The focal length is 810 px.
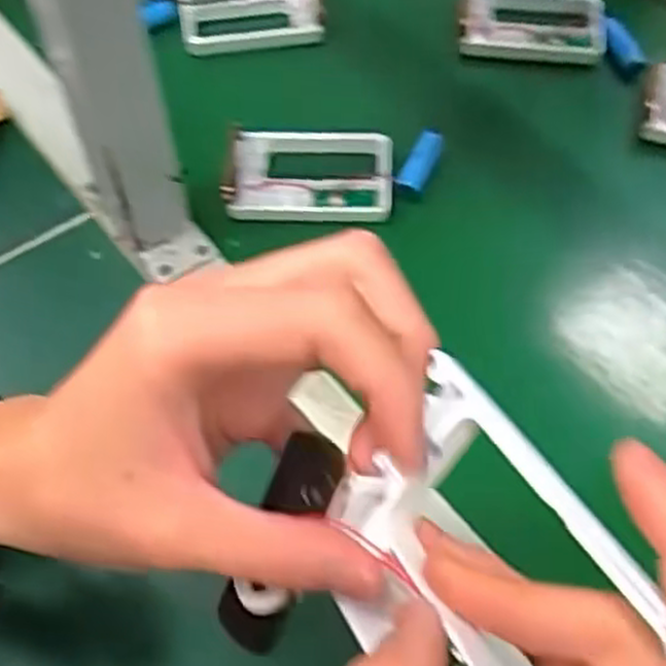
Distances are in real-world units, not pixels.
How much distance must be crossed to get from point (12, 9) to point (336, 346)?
602 millimetres

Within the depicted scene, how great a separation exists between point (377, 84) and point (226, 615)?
1.698 feet

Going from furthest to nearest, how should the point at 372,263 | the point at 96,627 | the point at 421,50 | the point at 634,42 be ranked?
the point at 421,50, the point at 634,42, the point at 96,627, the point at 372,263

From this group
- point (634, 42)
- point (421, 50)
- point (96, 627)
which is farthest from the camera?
point (421, 50)

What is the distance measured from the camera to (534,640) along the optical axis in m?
0.17

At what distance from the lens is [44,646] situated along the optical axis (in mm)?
349

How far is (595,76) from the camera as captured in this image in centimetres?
59.9

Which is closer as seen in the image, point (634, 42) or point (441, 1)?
point (634, 42)

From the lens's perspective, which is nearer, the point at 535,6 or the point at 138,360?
the point at 138,360

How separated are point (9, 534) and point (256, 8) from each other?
49.9cm

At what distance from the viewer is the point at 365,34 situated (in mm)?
663

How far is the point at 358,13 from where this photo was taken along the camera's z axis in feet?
2.20

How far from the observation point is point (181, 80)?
668 millimetres

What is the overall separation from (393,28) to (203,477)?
1.793ft

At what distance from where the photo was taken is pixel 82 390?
204 mm

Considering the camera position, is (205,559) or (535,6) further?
(535,6)

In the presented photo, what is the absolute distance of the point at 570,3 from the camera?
0.62 m

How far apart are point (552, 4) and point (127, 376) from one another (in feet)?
1.76

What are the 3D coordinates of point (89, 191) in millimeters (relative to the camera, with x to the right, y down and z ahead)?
(-152, -86, 515)

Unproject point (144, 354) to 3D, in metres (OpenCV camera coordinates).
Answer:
(-0.044, 0.006, 0.191)

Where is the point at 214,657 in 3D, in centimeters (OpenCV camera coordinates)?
(-5.4, 14.8, 35.4)

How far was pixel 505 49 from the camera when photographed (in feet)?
1.94
